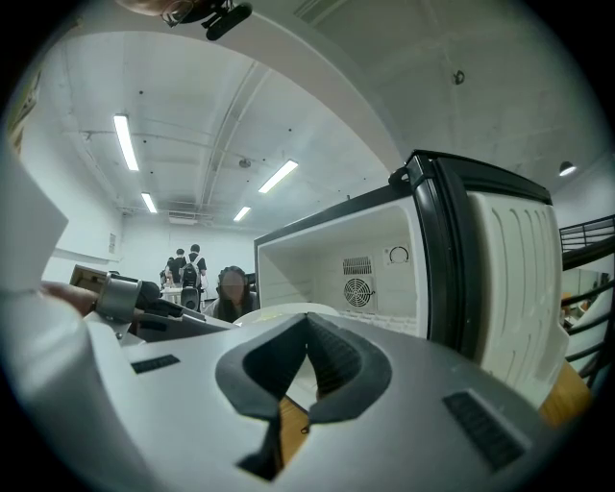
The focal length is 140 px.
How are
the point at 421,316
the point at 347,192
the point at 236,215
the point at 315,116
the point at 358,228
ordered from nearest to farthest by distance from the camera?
the point at 421,316 → the point at 358,228 → the point at 315,116 → the point at 236,215 → the point at 347,192

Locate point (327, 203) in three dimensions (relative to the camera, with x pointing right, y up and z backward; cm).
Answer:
(76.5, 158.0, -546.1)

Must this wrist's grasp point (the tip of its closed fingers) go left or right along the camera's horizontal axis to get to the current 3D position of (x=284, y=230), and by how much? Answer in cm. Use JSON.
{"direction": "left", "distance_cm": 3.9}

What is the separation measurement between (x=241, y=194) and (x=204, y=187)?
4.105ft

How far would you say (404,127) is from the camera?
1.936m

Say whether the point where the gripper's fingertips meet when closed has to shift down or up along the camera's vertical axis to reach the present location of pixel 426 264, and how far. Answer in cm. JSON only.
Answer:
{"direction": "up", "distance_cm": 3.3}

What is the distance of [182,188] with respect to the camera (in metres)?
3.047

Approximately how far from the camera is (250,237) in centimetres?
524.9

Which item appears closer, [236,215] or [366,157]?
[366,157]

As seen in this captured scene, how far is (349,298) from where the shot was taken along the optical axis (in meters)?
0.389

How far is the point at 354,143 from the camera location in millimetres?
2683

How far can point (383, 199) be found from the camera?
152mm

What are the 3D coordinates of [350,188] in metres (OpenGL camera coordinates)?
(1.456, 1.879, -4.649)

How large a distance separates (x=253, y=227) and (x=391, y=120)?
203.02 inches

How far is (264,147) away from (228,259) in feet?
12.320

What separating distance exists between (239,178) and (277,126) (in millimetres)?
1842

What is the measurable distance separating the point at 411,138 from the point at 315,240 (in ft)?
11.436

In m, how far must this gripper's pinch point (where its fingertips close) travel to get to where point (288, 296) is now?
0.334

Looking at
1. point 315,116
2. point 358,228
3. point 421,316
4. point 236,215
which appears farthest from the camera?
point 236,215

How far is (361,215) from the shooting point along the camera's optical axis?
176mm

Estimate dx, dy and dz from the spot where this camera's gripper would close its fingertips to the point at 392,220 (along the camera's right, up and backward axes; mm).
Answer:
(130, 87, -85)

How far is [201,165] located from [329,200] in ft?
13.711

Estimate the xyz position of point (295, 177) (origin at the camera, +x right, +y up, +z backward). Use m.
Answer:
(-0.324, 1.819, -3.735)

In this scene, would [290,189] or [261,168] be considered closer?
[261,168]

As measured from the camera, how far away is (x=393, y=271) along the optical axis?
12.43 inches

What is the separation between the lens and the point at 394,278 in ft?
1.025

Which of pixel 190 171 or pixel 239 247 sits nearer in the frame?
pixel 190 171
